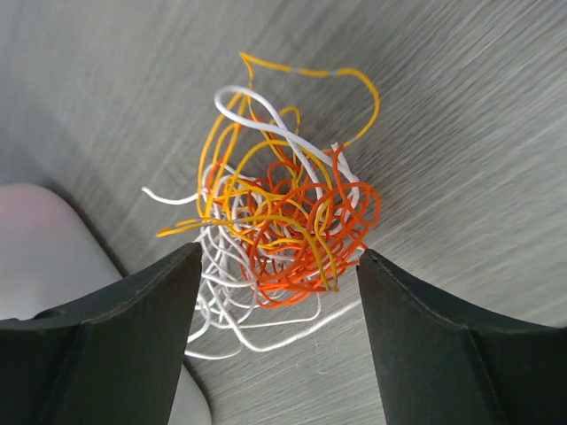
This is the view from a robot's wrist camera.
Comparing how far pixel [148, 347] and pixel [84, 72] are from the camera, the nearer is pixel [148, 347].
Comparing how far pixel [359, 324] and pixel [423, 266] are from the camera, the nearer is pixel [423, 266].
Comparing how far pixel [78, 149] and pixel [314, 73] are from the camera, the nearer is pixel [314, 73].
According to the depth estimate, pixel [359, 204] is 7 inches from the camera.
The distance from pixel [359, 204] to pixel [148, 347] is 5 inches.
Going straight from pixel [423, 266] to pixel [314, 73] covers 5 inches.
